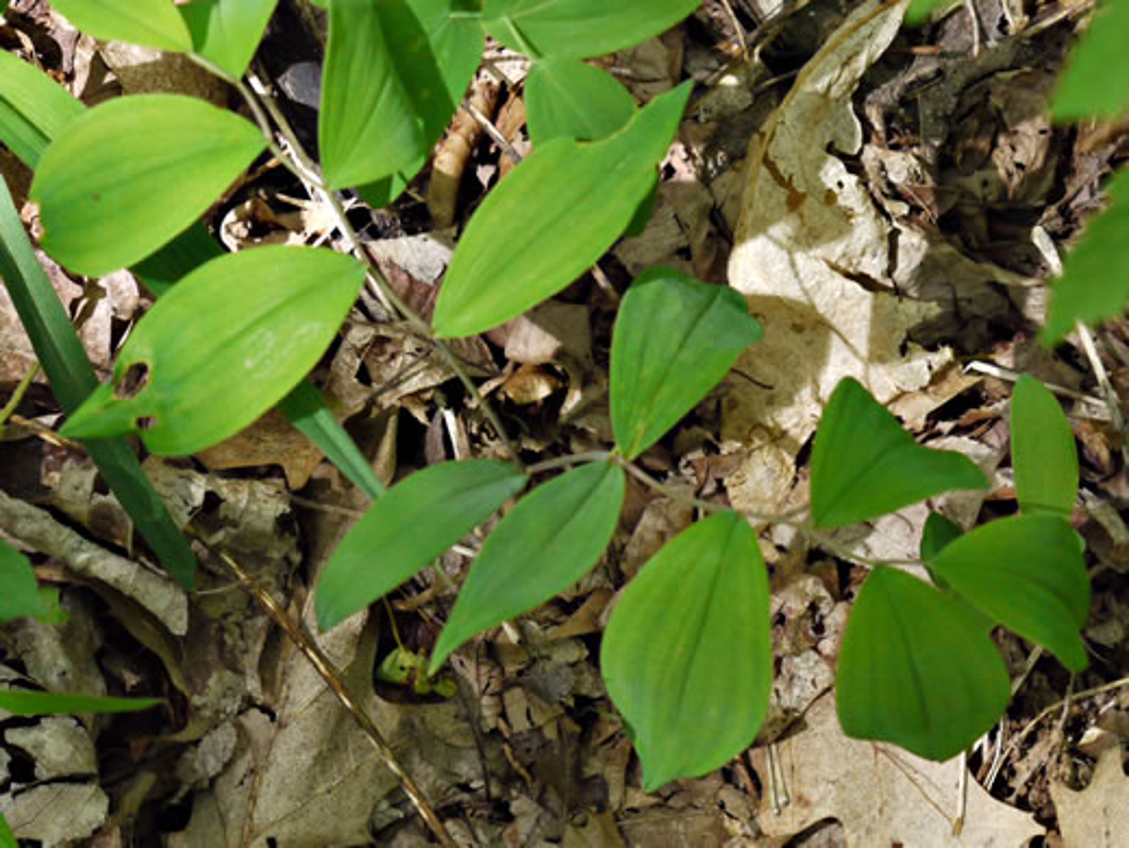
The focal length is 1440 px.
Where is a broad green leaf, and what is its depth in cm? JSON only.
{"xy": [222, 348], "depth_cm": 35.2}
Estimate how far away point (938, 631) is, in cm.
35.9
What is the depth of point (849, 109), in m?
0.467
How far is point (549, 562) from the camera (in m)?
0.351
